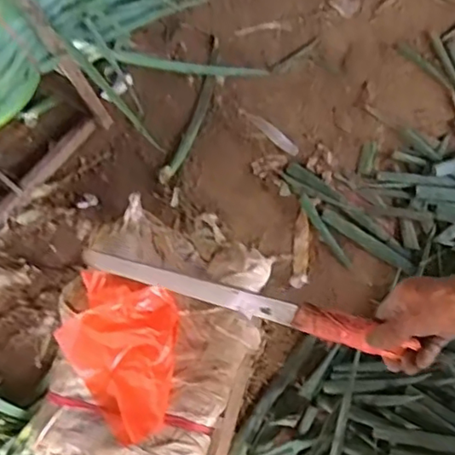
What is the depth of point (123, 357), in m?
0.862
